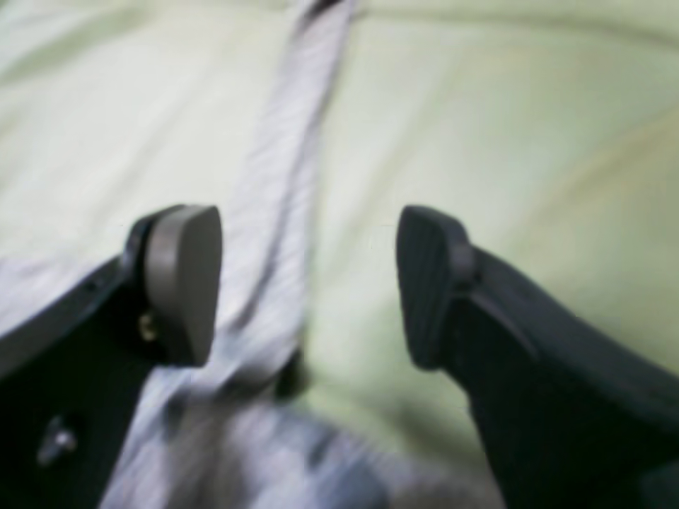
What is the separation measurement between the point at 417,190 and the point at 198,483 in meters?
0.178

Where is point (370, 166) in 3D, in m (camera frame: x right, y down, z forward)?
(0.017, -0.050, 0.224)

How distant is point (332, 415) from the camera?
0.172 m

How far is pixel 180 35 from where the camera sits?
1.000 ft

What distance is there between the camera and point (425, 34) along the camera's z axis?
0.254m

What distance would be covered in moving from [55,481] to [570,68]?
27.7 centimetres

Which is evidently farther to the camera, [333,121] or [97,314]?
[333,121]

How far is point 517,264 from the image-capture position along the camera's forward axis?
188 millimetres

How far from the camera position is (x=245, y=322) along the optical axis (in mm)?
197

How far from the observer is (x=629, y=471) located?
2.01 inches

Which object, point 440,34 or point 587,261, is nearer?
point 587,261

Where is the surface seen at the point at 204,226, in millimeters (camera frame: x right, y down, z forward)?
(-33, -7, 91)

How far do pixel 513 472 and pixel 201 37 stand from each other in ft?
1.118

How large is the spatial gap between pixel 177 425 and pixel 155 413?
0.013 meters

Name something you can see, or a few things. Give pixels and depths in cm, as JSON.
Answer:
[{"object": "sleeve", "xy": [283, 177], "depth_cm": 23.1}]

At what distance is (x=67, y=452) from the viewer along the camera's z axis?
0.060 m

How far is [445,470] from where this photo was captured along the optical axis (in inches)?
6.22

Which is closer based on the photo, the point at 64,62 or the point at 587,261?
the point at 587,261
